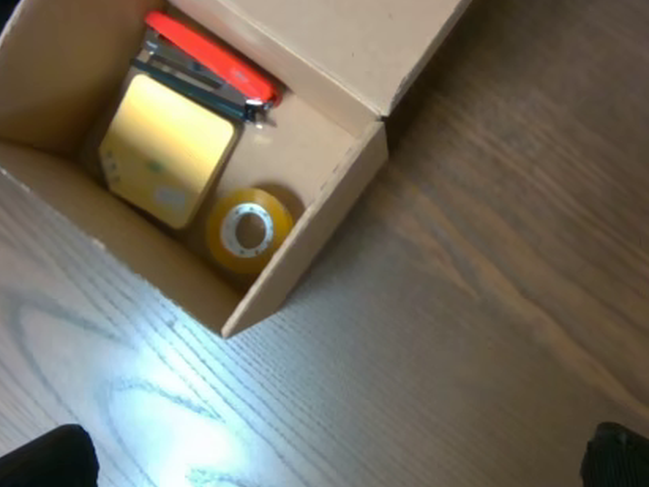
gap between jaw tips and the tape roll located at column 250, row 203?
(A) 7 inches
(B) 10 inches
B
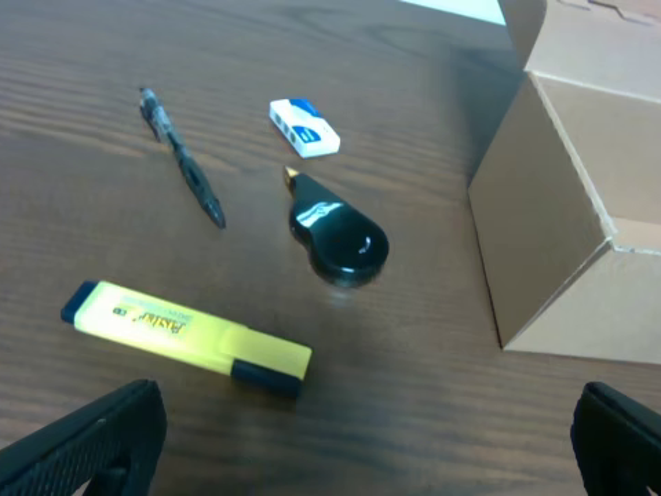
gap between jaw tips and the highlighter located at column 112, row 312?
(A) 6 inches
(B) 4 inches
A
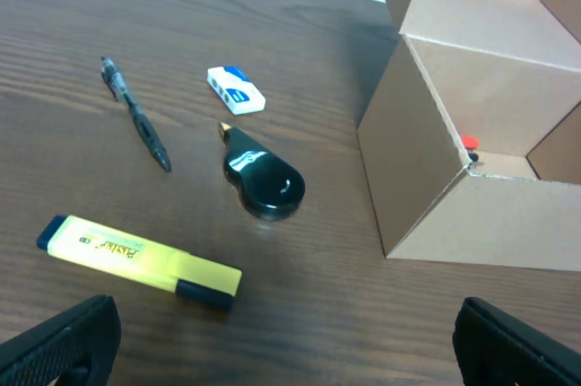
gap between jaw tips and the pen located at column 112, row 76?
(A) 11 inches
(B) 17 inches
(C) 8 inches
A
